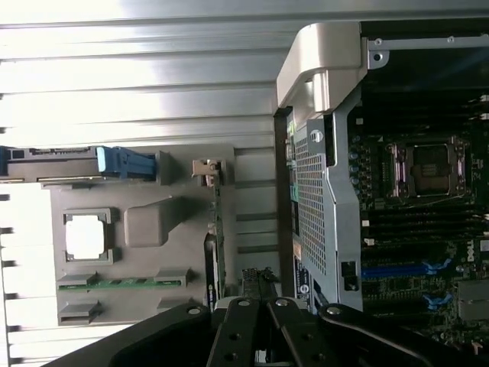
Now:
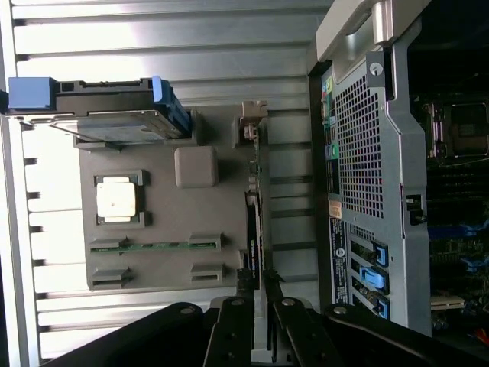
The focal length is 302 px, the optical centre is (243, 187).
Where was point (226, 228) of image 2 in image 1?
[193, 263]
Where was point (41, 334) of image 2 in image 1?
[12, 365]
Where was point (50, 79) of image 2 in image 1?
[2, 147]
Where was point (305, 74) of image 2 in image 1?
[271, 114]
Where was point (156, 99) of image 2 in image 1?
[100, 169]
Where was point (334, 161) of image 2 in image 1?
[295, 203]
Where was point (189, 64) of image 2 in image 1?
[158, 103]
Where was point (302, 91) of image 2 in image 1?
[270, 129]
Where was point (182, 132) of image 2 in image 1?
[144, 178]
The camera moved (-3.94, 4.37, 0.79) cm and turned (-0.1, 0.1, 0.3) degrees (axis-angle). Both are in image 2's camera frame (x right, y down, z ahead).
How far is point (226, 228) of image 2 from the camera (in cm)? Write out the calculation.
Same point in image 1: (193, 263)
Lens distortion: small
Without the rotation = (193, 263) rotated by (0.1, -0.1, -0.3) degrees = (193, 263)
Shift in y = 263 - 228 = 35 px
Pixels from centre = 263 - 187 = 76 px
Depth = (focal length * move down - pixels from centre * move ahead) / shift = (302 * 4.37 - 76 * 0.79) / 35 = (1319.74 - 60.04) / 35 = 1259.7 / 35 = 36.0 cm
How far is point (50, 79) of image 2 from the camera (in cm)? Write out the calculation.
Same point in image 1: (2, 147)
Lens distortion: small
Without the rotation = (2, 147) rotated by (0.1, -0.1, -0.3) degrees = (1, 148)
Shift in y = 148 - 79 = 69 px
Pixels from centre = 148 - 187 = -39 px
Depth = (focal length * move down - pixels from centre * move ahead) / shift = (302 * 4.37 - (-39) * 0.79) / 69 = (1319.74 - (-30.81)) / 69 = 1350.55 / 69 = 19.6 cm
